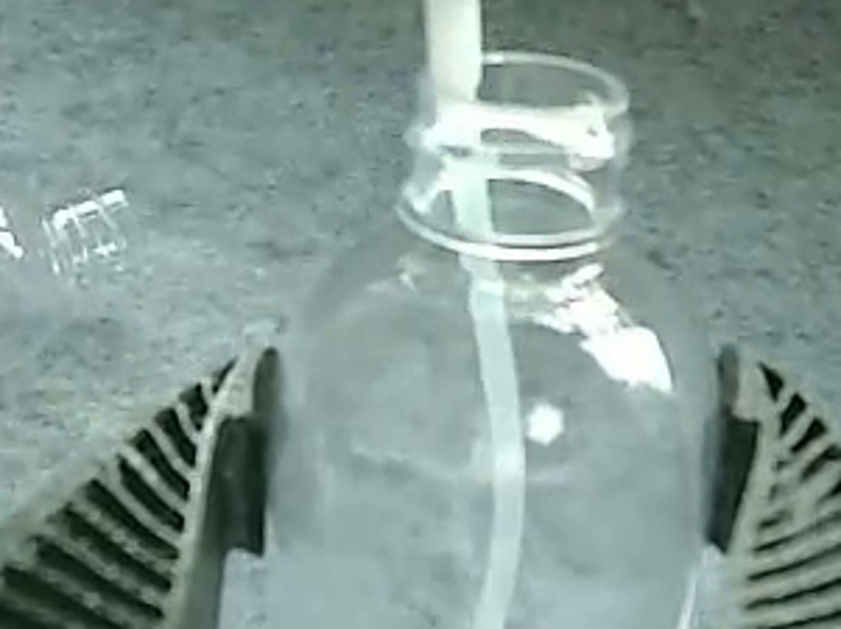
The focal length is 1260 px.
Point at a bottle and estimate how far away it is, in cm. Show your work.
Position in the image: (490, 426)
Endpoints: (276, 424), (706, 438)
Span in the image = sqrt((706 - 276)**2 + (438 - 424)**2) = 430 px
Physical span ~ 3.8 cm
Distance = focal length * physical span / span in the image = 1260 * 3.8 / 430 = 11.1 cm
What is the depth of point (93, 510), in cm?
9.5
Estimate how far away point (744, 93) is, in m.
0.363
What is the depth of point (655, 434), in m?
0.108
